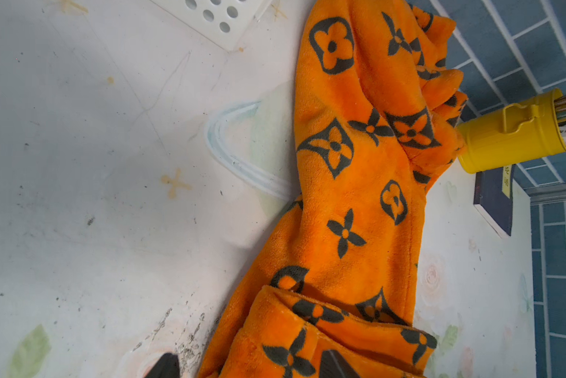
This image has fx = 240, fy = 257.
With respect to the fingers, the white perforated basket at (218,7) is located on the left.
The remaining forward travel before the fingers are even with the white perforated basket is seven inches.
